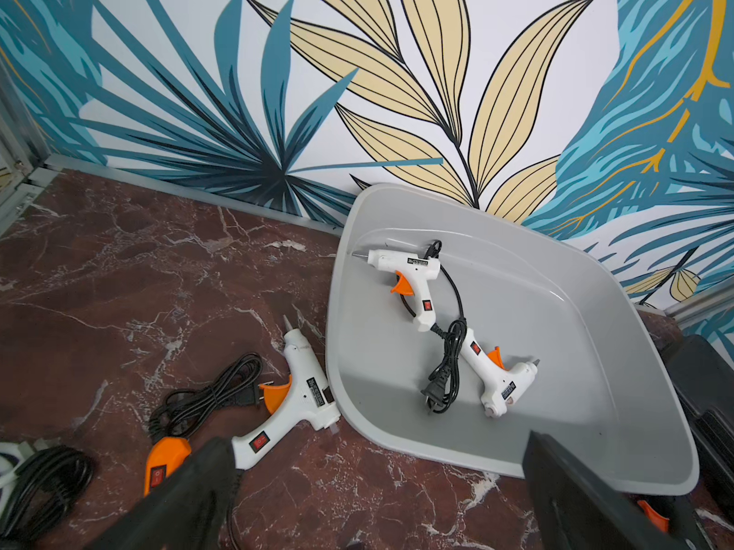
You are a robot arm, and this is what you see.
Input: distance camera the spot at (500, 482)
A rough figure will do.
Output: 35 centimetres
Input: For this image, determine the depth of the spot at (496, 323). A rough figure will do.
Output: 47 centimetres
Input: Find the distance between the spot at (160, 501) and the camera. A rough figure will do.
Output: 7 centimetres
Input: For the log: distance between the spot at (500, 482) and the spot at (366, 211)? A rough figure will do.
Output: 35 centimetres
Input: Measured from the camera, is the spot at (709, 308) farther than the spot at (33, 368)?
Output: Yes
